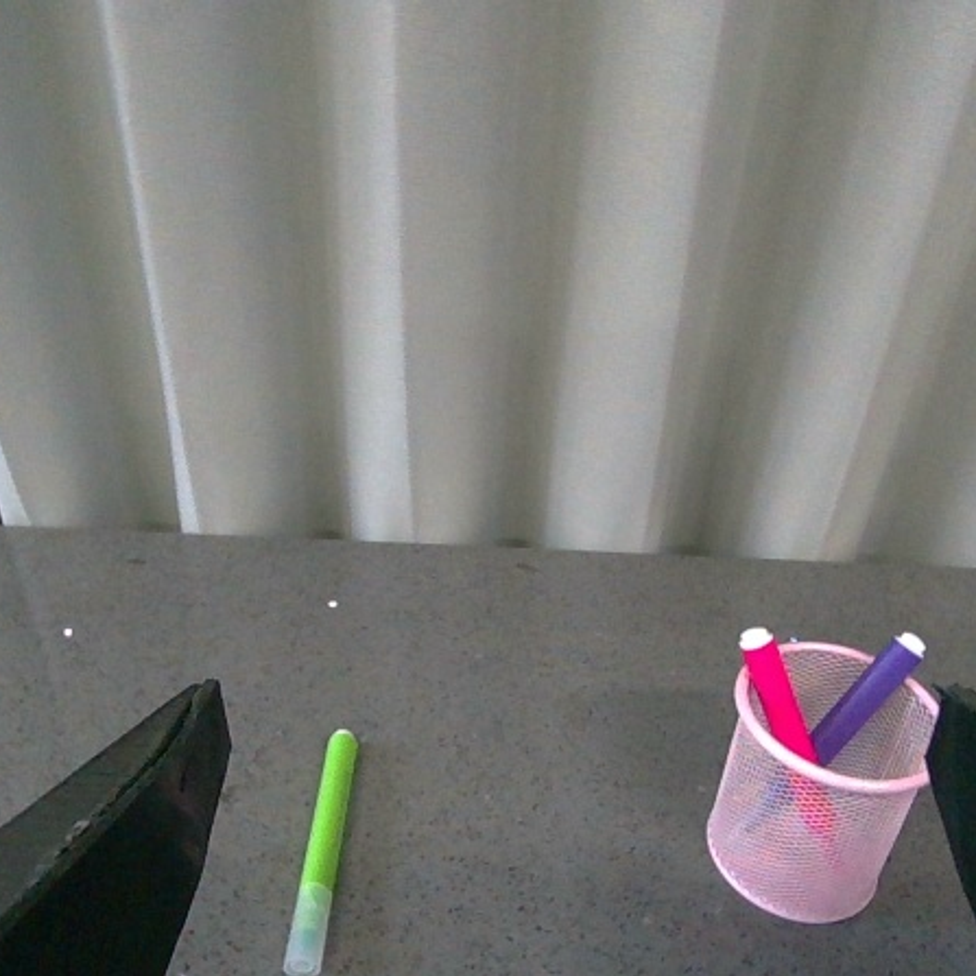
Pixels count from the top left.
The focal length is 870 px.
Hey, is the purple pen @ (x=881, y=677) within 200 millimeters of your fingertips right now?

no

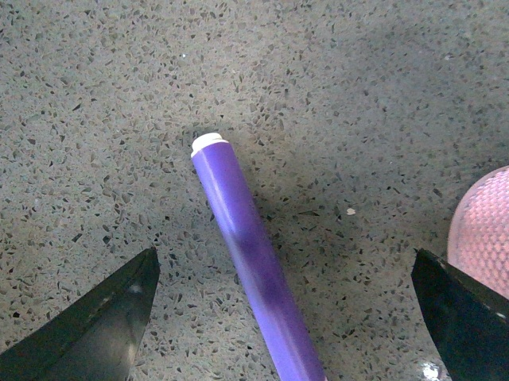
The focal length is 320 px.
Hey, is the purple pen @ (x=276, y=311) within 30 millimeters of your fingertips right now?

yes

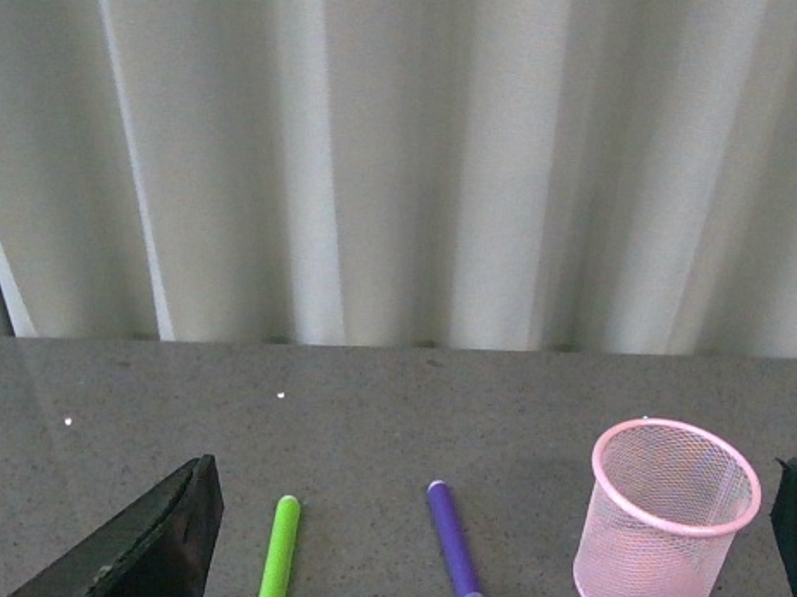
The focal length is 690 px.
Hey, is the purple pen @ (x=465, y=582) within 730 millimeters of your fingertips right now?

yes

